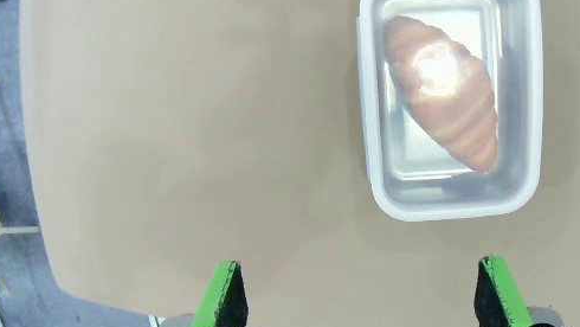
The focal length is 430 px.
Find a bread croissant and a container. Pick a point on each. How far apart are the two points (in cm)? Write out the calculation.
Bread croissant: pixel (443, 81), depth ≈ 31.0 cm
Container: pixel (482, 4), depth ≈ 33.5 cm
Gap across the image ≈ 8.3 cm
Depth gap = 33.5 − 31.0 = 2.5 cm
Distance = √(gap across the image² + depth gap²) = √(8.3² + 2.5²) = 8.7 cm
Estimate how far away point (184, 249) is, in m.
0.41
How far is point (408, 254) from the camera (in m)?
0.40
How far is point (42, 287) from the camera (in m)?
1.15
